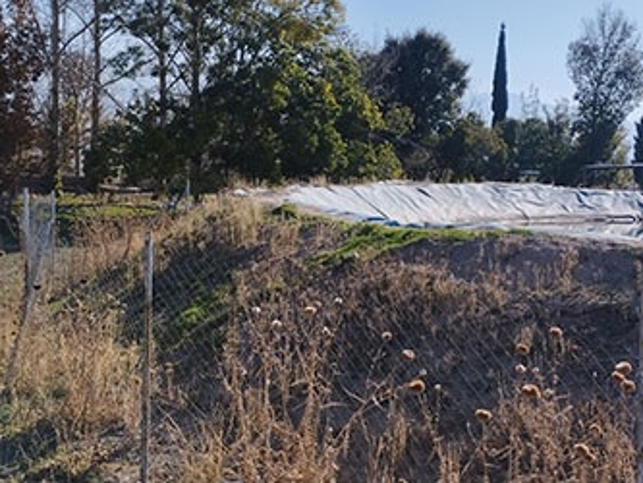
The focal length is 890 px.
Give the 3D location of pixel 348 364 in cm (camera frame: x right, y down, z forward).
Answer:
(14, 65, 470)

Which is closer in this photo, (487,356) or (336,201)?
(487,356)

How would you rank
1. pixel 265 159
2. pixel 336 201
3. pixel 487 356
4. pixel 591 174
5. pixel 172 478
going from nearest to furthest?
pixel 172 478 → pixel 487 356 → pixel 336 201 → pixel 265 159 → pixel 591 174

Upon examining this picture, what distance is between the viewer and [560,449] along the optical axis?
3145 mm

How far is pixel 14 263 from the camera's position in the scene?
32.5 feet

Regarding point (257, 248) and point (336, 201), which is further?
point (336, 201)

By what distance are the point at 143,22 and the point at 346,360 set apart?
12.7 m

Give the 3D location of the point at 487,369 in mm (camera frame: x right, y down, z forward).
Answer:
(814, 630, 4306)

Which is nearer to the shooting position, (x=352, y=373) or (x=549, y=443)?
(x=549, y=443)

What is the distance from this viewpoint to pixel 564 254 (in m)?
5.18

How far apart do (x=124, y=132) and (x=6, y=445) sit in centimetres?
1223

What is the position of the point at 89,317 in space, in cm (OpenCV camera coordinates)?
(-141, 47, 562)

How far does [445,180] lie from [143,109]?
5.42m

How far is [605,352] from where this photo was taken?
4.15 m

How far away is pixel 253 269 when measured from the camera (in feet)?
20.7

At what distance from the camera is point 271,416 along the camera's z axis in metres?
3.76

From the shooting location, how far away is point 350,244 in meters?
6.41

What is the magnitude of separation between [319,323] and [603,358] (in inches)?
61.1

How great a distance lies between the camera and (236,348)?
5.04 metres

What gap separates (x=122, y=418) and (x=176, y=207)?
17.9 feet

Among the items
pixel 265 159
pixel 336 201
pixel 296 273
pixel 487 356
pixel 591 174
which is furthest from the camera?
pixel 591 174

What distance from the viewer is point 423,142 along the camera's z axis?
800 inches

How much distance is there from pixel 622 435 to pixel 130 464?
204cm
